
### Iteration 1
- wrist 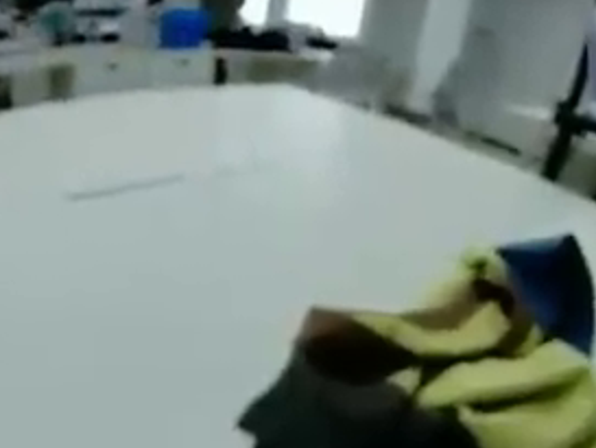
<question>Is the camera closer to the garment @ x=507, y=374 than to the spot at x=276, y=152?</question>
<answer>yes</answer>
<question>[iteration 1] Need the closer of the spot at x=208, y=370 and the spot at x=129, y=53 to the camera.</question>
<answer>spot at x=208, y=370</answer>
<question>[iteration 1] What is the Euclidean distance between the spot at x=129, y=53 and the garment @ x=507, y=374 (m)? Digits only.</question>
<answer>2.414</answer>

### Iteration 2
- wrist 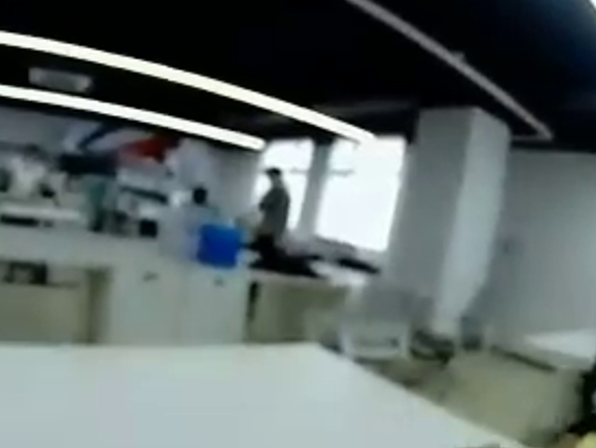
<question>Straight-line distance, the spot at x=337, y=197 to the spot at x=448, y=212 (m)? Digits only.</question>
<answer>1.957</answer>
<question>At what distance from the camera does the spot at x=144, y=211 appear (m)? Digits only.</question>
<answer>5.601</answer>

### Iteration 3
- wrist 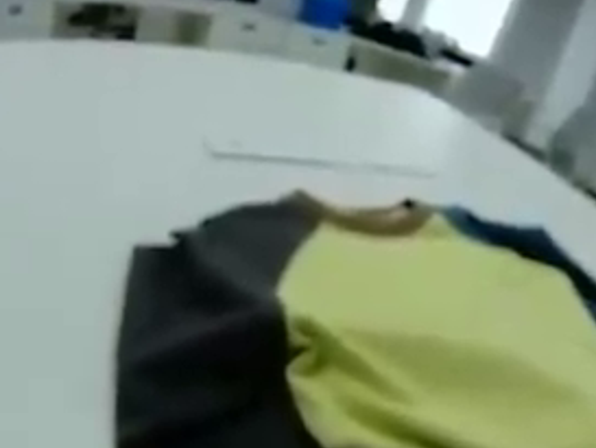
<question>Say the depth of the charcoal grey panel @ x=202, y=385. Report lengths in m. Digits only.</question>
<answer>0.195</answer>
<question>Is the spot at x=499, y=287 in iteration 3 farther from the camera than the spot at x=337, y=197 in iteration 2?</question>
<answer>no</answer>
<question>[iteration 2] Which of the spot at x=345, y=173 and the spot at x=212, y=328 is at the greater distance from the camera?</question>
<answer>spot at x=345, y=173</answer>
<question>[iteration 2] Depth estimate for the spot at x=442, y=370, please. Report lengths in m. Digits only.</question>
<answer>3.630</answer>
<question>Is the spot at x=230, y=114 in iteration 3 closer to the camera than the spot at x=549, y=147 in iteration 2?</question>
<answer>yes</answer>
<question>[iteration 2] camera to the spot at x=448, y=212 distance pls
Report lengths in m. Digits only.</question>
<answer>4.158</answer>
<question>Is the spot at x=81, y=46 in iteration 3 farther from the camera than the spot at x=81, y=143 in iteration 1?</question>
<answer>yes</answer>
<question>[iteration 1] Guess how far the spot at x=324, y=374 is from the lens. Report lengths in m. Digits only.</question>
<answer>0.186</answer>
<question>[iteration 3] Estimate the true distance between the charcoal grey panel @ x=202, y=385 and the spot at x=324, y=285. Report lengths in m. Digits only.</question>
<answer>0.120</answer>
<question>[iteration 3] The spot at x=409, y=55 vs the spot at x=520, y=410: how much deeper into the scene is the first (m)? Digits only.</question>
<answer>2.390</answer>
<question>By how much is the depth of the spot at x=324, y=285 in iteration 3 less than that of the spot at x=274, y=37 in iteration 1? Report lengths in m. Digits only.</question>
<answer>2.450</answer>
